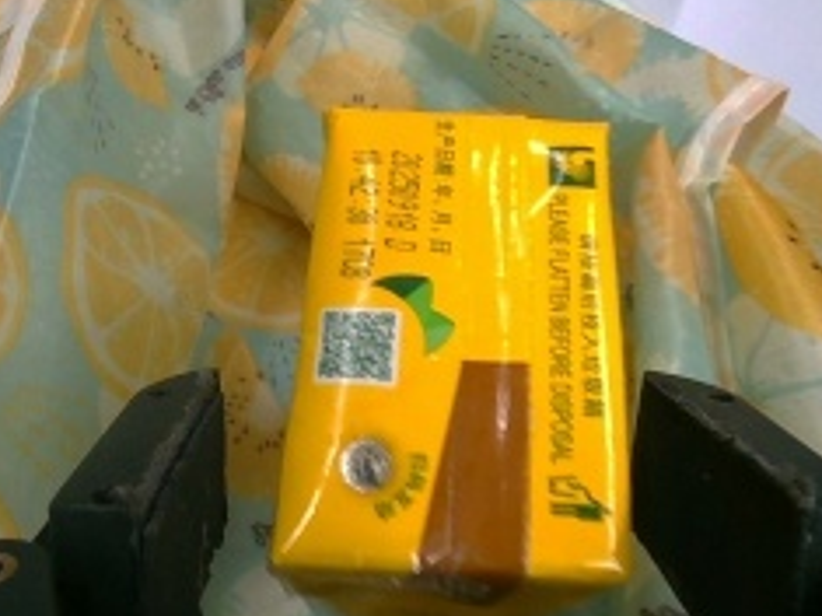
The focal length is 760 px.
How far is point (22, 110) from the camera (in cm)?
13.0
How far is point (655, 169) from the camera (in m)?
0.14
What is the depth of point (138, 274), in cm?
14.9
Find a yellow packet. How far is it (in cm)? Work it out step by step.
Location: (452, 526)
Edges: (299, 365), (621, 379)
Apparent size = sqrt((621 - 299)^2 + (379 - 365)^2) = 322 px
Real size: about 3.9 cm
Depth = focal length * real size / apparent size = 760 * 3.9 / 322 = 9.2 cm
